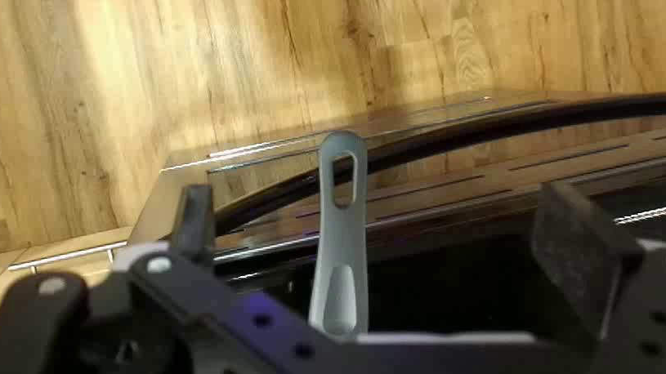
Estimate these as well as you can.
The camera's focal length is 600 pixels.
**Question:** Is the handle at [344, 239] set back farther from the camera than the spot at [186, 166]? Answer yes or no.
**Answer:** No.

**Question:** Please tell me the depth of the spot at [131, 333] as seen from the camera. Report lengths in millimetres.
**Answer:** 111

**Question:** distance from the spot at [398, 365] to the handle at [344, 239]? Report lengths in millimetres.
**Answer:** 280

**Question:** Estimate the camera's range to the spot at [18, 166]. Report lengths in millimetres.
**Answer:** 1239

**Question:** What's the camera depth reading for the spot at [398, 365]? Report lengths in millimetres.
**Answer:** 92

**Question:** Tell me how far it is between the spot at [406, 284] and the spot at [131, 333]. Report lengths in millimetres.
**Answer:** 400

